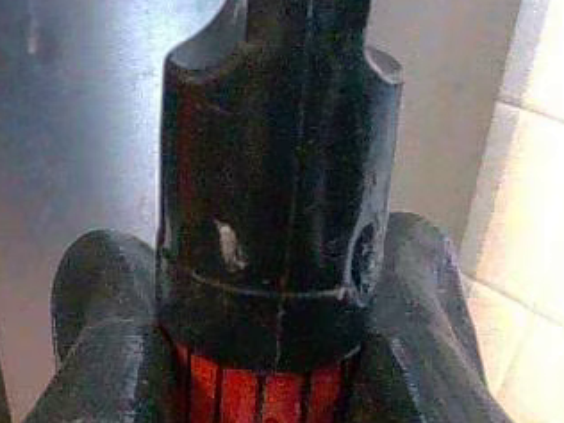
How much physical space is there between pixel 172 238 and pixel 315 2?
26 millimetres

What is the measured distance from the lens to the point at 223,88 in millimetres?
65

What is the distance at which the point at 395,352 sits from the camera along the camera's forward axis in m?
0.074

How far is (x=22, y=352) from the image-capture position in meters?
0.434

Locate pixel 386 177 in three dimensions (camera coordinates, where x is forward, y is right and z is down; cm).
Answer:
(7.2, 1.0, -0.3)

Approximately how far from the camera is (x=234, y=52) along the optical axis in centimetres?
6.5

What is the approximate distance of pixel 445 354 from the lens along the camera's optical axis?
0.075 m

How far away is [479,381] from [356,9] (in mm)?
38

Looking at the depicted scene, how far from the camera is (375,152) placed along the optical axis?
69 mm

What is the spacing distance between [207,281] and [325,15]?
2.6 cm

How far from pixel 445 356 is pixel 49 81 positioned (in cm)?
34.0

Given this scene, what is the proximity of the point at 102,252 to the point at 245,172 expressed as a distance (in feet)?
0.127

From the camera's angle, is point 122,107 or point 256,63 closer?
point 256,63

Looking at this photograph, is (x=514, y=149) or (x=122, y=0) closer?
(x=122, y=0)

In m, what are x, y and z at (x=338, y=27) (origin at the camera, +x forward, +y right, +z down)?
(0.064, 0.004, -0.015)

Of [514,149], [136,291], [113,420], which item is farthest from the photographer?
[514,149]

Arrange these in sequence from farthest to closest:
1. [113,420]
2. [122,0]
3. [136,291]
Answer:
1. [122,0]
2. [136,291]
3. [113,420]

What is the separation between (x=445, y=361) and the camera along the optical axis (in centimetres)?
7.3

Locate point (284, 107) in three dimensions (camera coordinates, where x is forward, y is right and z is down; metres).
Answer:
(0.064, 0.000, -0.009)

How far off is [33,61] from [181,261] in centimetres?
32.3

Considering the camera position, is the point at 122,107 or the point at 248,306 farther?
the point at 122,107

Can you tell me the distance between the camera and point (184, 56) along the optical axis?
2.72 inches

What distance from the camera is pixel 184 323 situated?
7.4 centimetres
